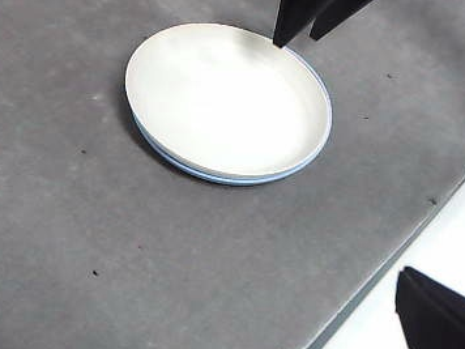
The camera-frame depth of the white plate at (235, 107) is 59 cm.
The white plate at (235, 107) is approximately 20 cm in width.
